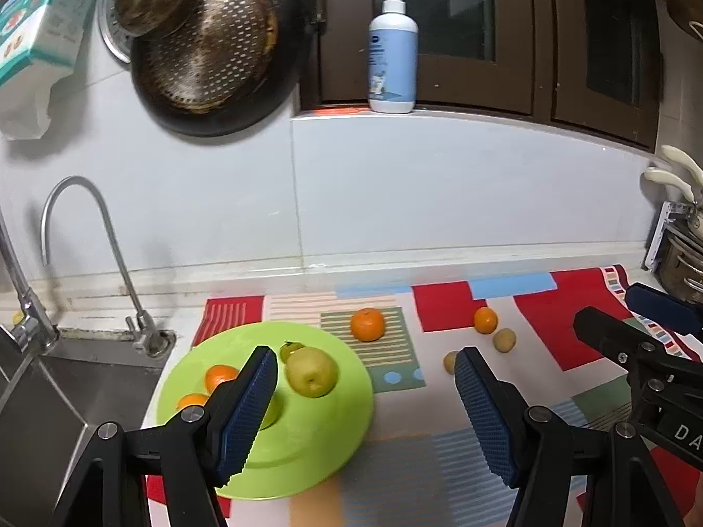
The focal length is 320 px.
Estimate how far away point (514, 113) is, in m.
0.43
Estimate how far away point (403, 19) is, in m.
0.29
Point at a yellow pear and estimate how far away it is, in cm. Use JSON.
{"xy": [311, 372], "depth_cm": 27.8}
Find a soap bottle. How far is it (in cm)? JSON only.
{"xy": [393, 53], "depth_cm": 31.5}
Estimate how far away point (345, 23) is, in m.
0.34
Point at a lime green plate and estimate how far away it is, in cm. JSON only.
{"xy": [318, 440], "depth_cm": 24.7}
